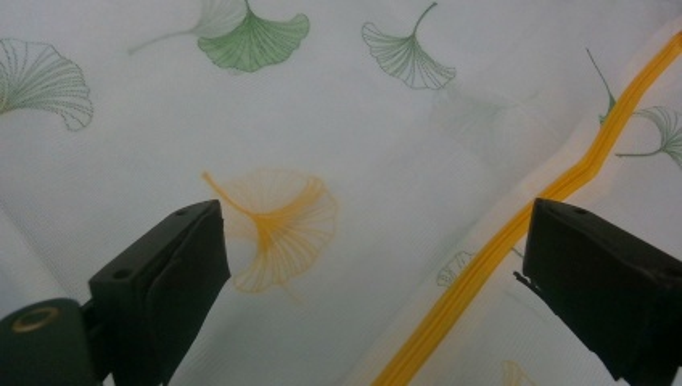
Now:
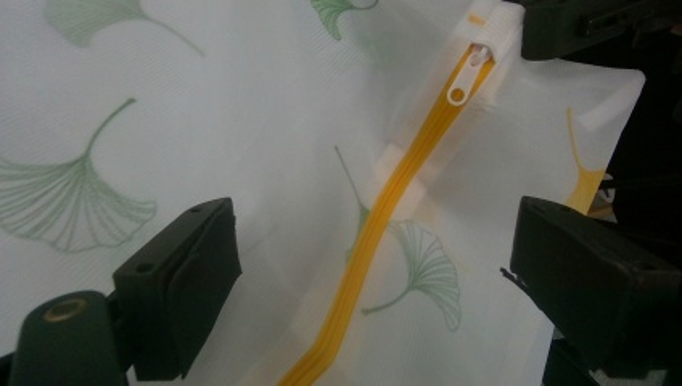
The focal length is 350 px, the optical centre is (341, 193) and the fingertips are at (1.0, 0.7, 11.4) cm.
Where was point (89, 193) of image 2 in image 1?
[418, 57]
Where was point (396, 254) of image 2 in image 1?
[648, 127]
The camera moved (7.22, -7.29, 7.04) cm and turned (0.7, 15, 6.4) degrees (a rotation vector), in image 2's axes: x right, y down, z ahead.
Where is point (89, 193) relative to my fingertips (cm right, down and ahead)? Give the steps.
Match in image 1: (418, 57)
Lens distortion: small
Corrected for the turn = (418, 57) rotated by (-0.7, -15, -6.4) degrees = (310, 62)
Shift in x = 310 - 89 = 221 px
Pixels from centre = 310 - 341 = -31 px
Depth = (focal length * move right - pixels from centre * move ahead) / shift = (350 * 7.22 - (-31) * 7.04) / 221 = (2527 - (-218.24)) / 221 = 2745.24 / 221 = 12.4 cm
Right of the camera = (x - centre x) * depth / focal length = (89 - 341) * 12.4 / 350 = -8.9 cm
Down from the camera = (y - centre y) * depth / focal length = (193 - 193) * 12.4 / 350 = 0.0 cm
Offset = (right, down, depth) - fingertips = (-8.9, 0.0, 12.4) - (1.0, 0.7, 11.4) = (-9.9, -0.7, 1.0) cm
Is that point where the fingertips would close? no
